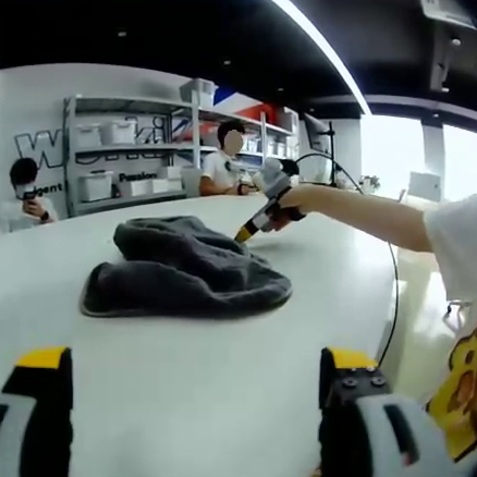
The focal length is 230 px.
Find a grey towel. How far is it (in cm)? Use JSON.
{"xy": [185, 273], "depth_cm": 28.7}
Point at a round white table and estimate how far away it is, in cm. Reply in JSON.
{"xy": [191, 420], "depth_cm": 13.3}
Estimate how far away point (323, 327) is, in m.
0.227
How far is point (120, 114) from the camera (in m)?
2.500
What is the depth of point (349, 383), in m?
0.062
